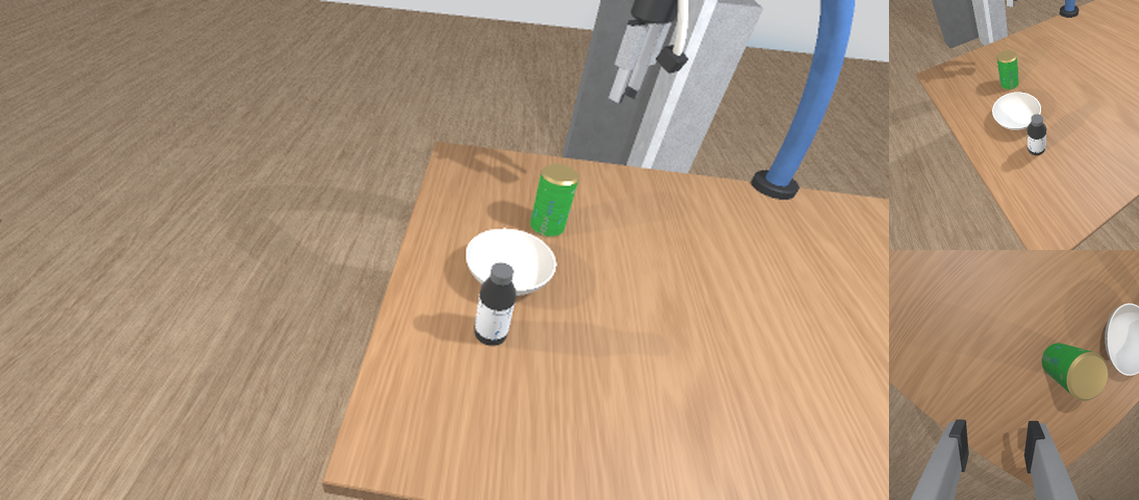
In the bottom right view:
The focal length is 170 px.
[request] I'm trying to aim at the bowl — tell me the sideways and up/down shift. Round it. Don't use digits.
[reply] right: twelve inches, then up: three inches
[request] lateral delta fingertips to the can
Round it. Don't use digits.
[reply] right: four inches
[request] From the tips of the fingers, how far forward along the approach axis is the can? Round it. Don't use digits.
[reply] four inches
